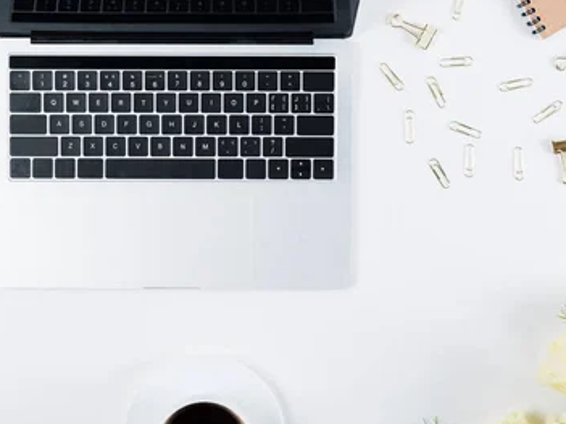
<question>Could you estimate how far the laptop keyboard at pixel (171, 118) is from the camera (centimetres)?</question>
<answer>91.2</answer>
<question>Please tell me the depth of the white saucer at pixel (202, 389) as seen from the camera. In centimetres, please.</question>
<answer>93.1</answer>
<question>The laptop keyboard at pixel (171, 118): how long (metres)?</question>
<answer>0.262</answer>
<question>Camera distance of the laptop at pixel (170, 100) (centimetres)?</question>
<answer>91.3</answer>
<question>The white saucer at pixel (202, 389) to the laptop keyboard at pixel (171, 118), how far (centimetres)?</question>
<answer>22.5</answer>
